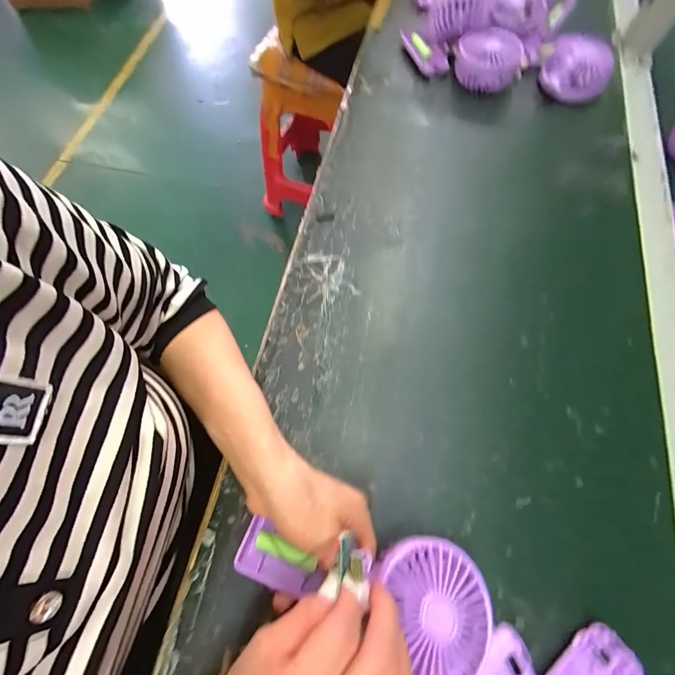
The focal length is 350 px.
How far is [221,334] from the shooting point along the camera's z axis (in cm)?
31.0

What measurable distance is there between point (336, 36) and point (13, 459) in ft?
3.154

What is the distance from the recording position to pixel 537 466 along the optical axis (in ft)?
1.016

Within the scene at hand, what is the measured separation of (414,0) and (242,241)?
131.5cm

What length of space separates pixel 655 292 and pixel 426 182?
11.29 inches

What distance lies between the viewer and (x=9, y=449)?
0.154m

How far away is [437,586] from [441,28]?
0.698 meters

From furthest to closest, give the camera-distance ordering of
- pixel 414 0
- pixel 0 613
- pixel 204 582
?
pixel 414 0 → pixel 204 582 → pixel 0 613

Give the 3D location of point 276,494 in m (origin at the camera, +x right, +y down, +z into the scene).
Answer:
(-0.041, 0.106, 0.233)

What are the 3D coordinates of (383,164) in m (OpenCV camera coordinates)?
(0.061, -0.231, 0.463)

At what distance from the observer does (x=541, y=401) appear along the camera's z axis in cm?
33.6

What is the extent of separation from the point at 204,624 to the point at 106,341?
241mm

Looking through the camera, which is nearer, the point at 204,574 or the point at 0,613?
the point at 0,613

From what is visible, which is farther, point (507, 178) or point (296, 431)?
point (507, 178)

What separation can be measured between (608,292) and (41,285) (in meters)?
0.489

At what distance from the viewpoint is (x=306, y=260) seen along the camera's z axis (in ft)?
1.336

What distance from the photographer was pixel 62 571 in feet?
0.576

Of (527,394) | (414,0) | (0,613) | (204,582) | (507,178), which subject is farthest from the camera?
(414,0)

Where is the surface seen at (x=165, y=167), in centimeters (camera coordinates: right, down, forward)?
(-94.6, -93.5, 191.8)

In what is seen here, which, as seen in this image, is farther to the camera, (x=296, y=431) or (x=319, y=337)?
(x=319, y=337)

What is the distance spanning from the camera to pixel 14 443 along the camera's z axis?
0.155 m

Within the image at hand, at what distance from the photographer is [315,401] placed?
0.343m

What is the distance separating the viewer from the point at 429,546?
0.827ft
